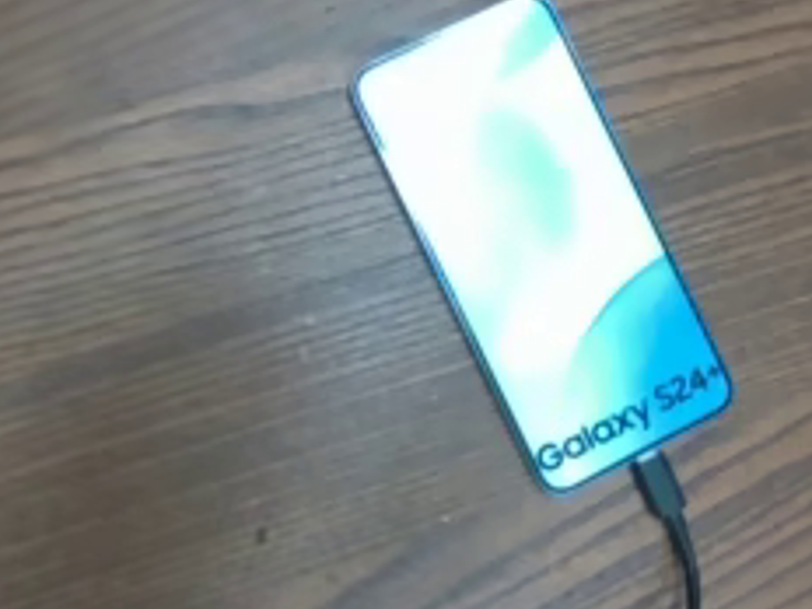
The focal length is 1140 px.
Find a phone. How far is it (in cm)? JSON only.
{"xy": [481, 113], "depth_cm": 38.4}
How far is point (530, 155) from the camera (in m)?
0.386
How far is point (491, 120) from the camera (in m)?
0.384
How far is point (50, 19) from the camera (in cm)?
37.3
